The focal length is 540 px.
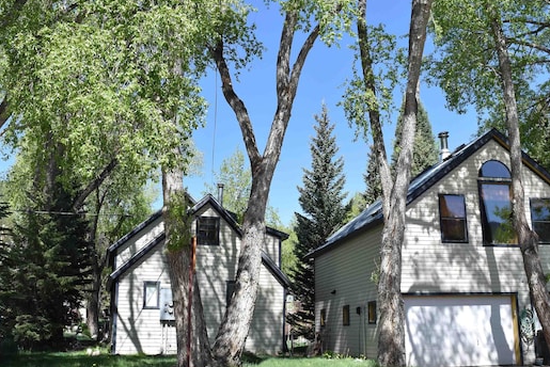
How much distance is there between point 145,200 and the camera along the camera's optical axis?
38.8 metres

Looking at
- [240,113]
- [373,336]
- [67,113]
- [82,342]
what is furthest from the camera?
[82,342]

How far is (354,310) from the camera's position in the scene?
19077 mm

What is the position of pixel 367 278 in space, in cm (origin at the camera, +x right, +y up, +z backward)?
(306, -315, -1780)

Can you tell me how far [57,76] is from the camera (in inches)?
366

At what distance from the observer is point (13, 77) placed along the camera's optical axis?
36.8 ft

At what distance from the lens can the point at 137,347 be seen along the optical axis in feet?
67.4

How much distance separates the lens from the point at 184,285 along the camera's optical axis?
11.1m

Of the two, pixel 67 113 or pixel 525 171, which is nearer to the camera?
pixel 67 113

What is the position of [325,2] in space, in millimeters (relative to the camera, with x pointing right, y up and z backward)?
(1153, 4141, -12539)

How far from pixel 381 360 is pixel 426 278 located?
438 centimetres

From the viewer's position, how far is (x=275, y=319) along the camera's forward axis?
21.6 meters

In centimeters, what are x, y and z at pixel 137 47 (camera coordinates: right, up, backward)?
(-239, 236, -959)

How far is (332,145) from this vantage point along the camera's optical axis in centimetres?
2955

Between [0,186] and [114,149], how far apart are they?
26.6 metres

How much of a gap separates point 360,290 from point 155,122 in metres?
11.7

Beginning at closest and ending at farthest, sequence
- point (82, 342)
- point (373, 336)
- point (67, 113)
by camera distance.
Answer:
point (67, 113), point (373, 336), point (82, 342)

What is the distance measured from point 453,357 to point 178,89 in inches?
476

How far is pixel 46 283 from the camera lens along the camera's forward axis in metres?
22.7

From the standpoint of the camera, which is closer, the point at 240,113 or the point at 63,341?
the point at 240,113

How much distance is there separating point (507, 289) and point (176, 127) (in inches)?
490

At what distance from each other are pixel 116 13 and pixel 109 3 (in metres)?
0.22

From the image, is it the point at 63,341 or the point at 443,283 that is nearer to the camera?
the point at 443,283
